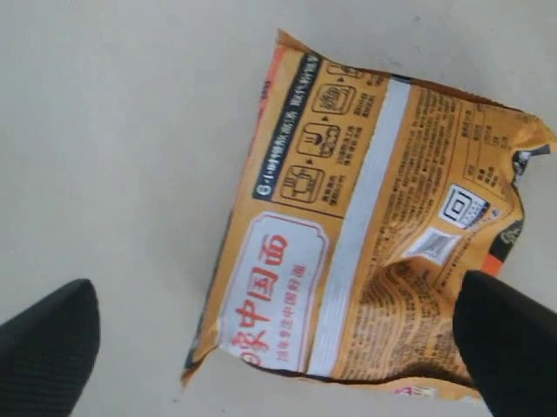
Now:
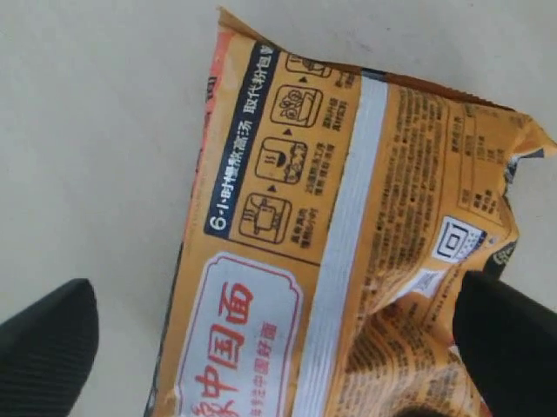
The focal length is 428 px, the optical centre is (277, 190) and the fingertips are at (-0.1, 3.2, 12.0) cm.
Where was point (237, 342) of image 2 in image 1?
[272, 280]
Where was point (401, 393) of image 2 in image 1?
[410, 344]
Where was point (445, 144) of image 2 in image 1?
[456, 130]
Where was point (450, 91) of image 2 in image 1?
[466, 94]
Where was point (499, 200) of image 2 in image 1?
[503, 178]
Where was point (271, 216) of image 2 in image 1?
[307, 182]
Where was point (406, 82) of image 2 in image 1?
[428, 86]
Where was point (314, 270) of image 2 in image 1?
[338, 222]
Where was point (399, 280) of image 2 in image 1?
[409, 234]
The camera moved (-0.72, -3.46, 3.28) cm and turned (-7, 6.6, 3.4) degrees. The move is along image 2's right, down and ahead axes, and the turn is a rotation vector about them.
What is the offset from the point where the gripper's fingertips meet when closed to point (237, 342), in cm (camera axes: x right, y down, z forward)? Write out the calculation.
Match in image 1: (272, 280)
Lens distortion: small
With the camera's turn undone = (272, 280) rotated by (7, -6.6, -3.4) degrees = (227, 229)
Shift in y = 229 − 342 = -113 px
Pixels from centre = 229 − 190 = 39 px
Depth = (focal length × move down − pixels from centre × move ahead) ÷ shift = (428 × (-3.46) − 39 × 3.28) ÷ (-113) = (-1480.88 − 127.92) ÷ (-113) = -1608.8 ÷ (-113) = 14.2 cm
Right of the camera = (x − centre x) × depth ÷ focal length = (237 − 277) × 14.2 ÷ 428 = -1.3 cm
Down from the camera = (y − centre y) × depth ÷ focal length = (342 − 190) × 14.2 ÷ 428 = 5.0 cm
Offset = (right, down, depth) − fingertips = (-1.3, 5.0, 14.2) − (-0.1, 3.2, 12.0) = (-1.2, 1.8, 2.2) cm
Between the fingers? no
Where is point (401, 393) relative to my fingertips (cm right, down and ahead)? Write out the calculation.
Match in image 1: (410, 344)
Lens distortion: small
With the camera's turn undone = (410, 344) rotated by (7, -6.6, -3.4) degrees = (361, 278)
Shift in y = 278 − 393 = -115 px
Pixels from centre = 278 − 190 = 88 px
Depth = (focal length × move down − pixels from centre × move ahead) ÷ shift = (428 × (-3.46) − 88 × 3.28) ÷ (-115) = (-1480.88 − 288.64) ÷ (-115) = -1769.52 ÷ (-115) = 15.4 cm
Right of the camera = (x − centre x) × depth ÷ focal length = (401 − 277) × 15.4 ÷ 428 = 4.5 cm
Down from the camera = (y − centre y) × depth ÷ focal length = (393 − 190) × 15.4 ÷ 428 = 7.3 cm
Offset = (right, down, depth) − fingertips = (4.5, 7.3, 15.4) − (-0.1, 3.2, 12.0) = (4.6, 4.1, 3.4) cm
Between the fingers? no
